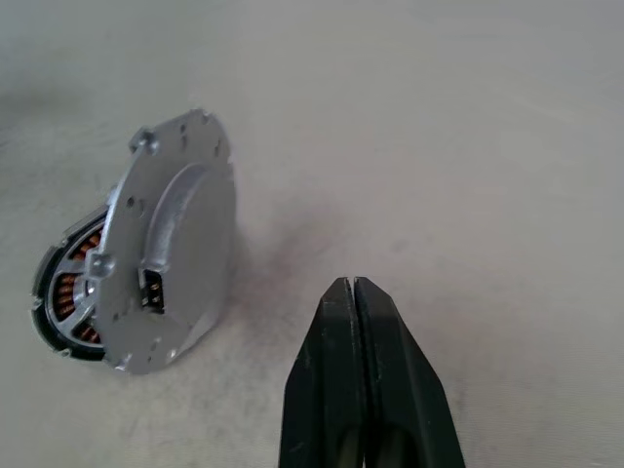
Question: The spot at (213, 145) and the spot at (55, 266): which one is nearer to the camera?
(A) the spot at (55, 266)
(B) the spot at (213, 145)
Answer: B

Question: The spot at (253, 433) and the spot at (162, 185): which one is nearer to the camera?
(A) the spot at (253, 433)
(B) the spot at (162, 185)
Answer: B

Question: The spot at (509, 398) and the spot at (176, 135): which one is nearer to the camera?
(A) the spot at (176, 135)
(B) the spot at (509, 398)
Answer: A

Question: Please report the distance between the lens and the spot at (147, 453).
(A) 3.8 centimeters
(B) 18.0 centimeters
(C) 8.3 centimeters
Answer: B

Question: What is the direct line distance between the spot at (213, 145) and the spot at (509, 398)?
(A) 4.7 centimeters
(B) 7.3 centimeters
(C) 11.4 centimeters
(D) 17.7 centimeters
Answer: D

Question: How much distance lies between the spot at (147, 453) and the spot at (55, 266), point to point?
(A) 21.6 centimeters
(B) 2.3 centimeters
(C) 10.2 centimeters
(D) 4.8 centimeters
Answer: C

